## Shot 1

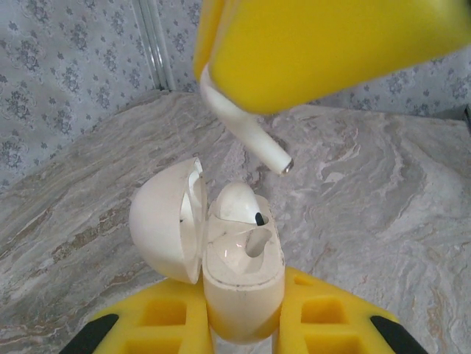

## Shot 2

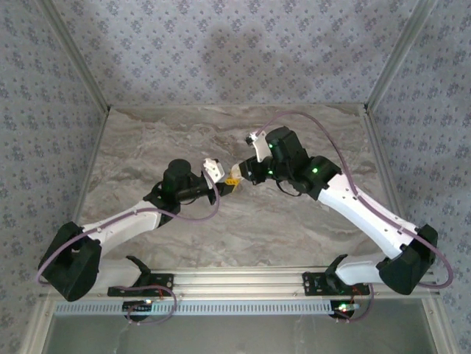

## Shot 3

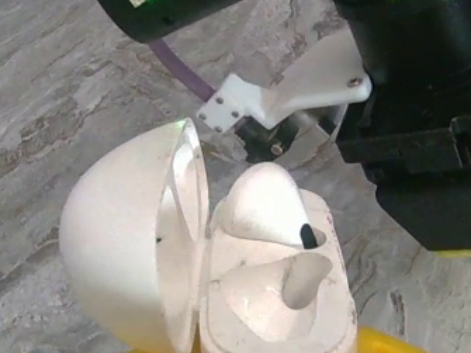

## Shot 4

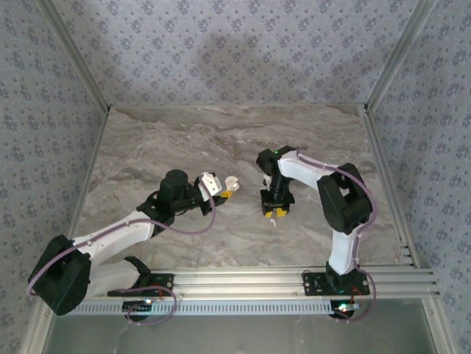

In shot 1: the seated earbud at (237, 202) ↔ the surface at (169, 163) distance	16.9 inches
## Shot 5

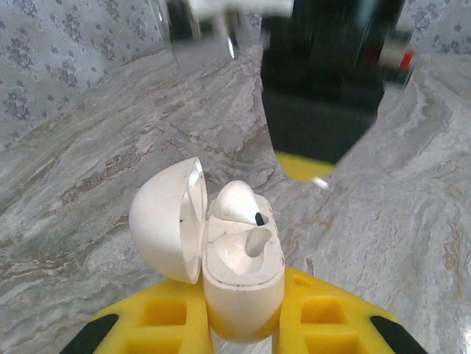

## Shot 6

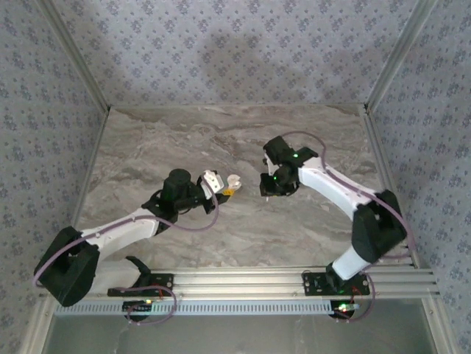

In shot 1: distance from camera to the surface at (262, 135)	2.6 inches
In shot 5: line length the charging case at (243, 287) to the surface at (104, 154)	16.3 inches
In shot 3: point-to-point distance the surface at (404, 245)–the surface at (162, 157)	9.5 inches
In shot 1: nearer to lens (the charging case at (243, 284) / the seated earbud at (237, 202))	The charging case
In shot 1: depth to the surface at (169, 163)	19.6 inches
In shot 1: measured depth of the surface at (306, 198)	15.9 inches
